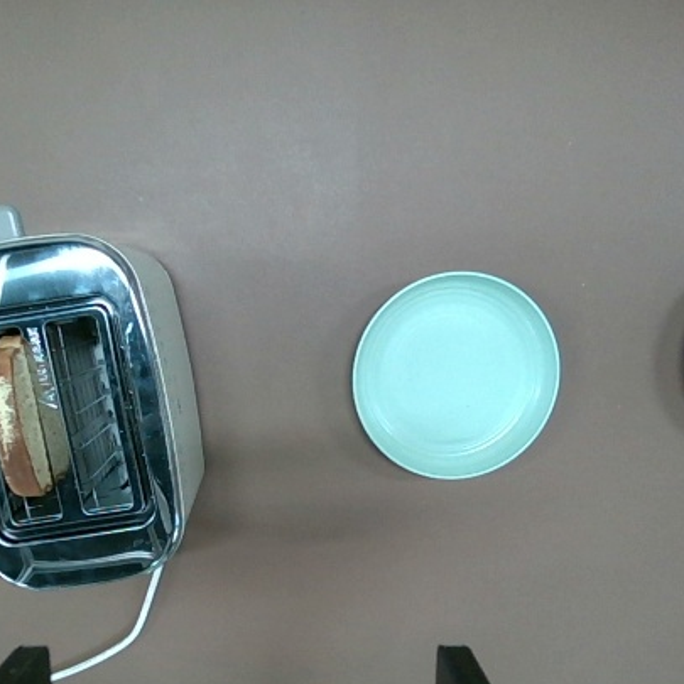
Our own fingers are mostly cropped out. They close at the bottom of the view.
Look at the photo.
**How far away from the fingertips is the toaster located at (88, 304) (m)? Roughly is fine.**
0.33 metres

